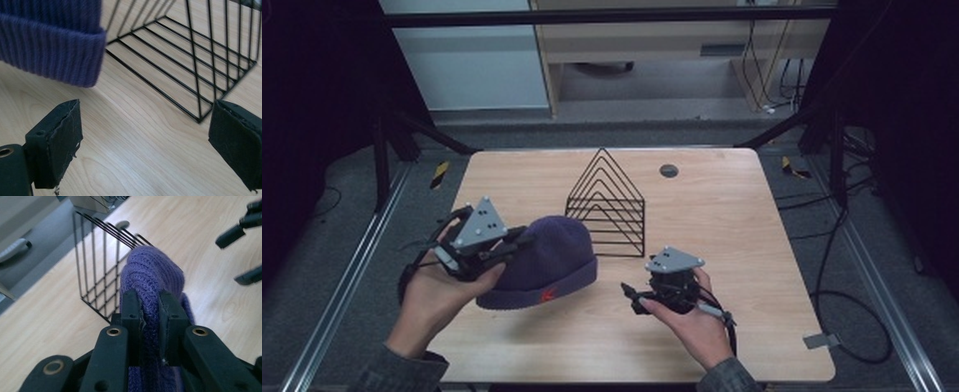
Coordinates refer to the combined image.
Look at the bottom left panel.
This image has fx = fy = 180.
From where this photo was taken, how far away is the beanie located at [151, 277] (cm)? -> Close to 10.6 centimeters.
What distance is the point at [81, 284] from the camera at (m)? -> I'd say 0.462 meters.
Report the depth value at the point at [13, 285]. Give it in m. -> About 1.487 meters from the camera.
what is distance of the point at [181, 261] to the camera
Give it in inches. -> The camera is 16.5 inches from the point at [181, 261].
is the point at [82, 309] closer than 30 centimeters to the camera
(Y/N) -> N.
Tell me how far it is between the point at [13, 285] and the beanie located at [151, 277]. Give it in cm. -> It comes to 171.3 centimeters.
